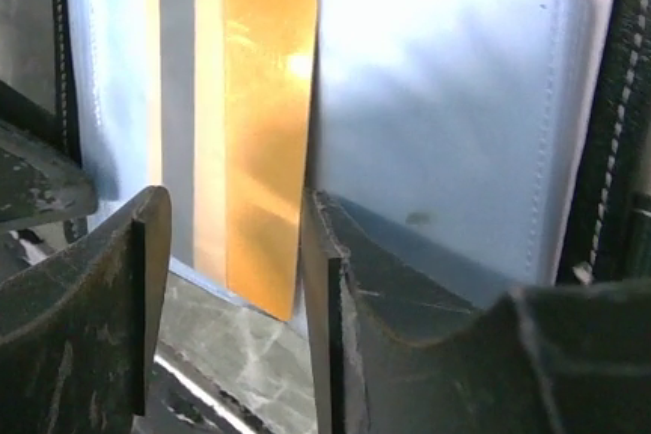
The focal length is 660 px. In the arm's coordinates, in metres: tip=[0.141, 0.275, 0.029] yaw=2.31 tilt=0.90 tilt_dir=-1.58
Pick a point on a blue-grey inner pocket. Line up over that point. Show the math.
Blue-grey inner pocket: pixel (437, 91)
Going straight down, the gripper lands at: (280, 187)
Gap right in the image: about 0.039 m
Gap up in the image: about 0.031 m
Image right, in the arm's axes = (cos(yaw), sin(yaw)) = (cos(2.31), sin(2.31)) = (-0.674, 0.739)
Image up, in the arm's axes = (-sin(yaw), cos(yaw)) = (-0.739, -0.674)
Move = gap right * image right + gap up * image up = 0.039 * (-0.674, 0.739) + 0.031 * (-0.739, -0.674) = (-0.049, 0.008) m
New position = tip + move = (0.141, 0.275) + (-0.049, 0.008) = (0.092, 0.283) m
Length of the move = sqrt((-0.049)^2 + 0.008^2) = 0.050 m
Lined up already (within 0.02 m)? 0.050 >= 0.02, so no
